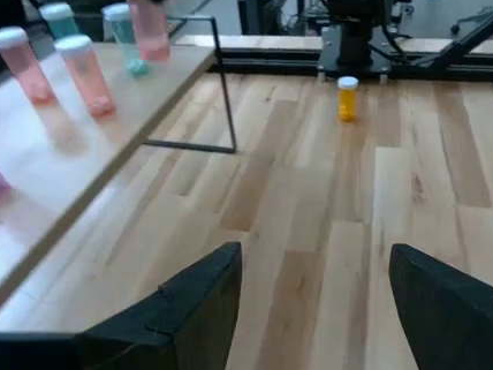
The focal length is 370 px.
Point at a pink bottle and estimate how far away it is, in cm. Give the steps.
Position in the image: (8, 38)
Edge pixels: (11, 73), (35, 58)
Size in pixels = sqrt((35 - 11)^2 + (73 - 58)^2) = 28 px
Physical size ≈ 2.4 cm
Depth = focal length * physical size / size in pixels = 370 * 2.4 / 28 = 31.7 cm
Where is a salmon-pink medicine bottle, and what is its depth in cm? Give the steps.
Position in the image: (73, 47)
Edge pixels: (74, 81), (99, 69)
Size in pixels = sqrt((99 - 74)^2 + (81 - 69)^2) = 28 px
Physical size ≈ 2.3 cm
Depth = focal length * physical size / size in pixels = 370 * 2.3 / 28 = 30.4 cm
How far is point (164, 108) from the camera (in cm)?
33.2
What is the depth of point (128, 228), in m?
0.425
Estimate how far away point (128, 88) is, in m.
0.356
